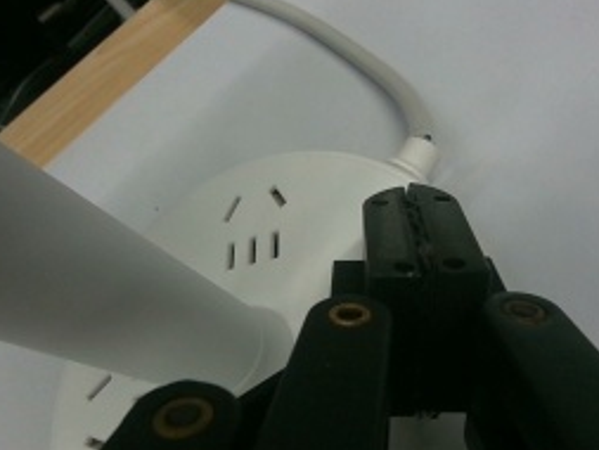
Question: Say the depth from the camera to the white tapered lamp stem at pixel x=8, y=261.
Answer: 2.6 inches.

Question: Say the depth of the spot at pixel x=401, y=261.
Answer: 3.2 inches.

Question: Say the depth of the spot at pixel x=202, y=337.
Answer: 3.8 inches.

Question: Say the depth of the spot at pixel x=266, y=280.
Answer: 5.0 inches.

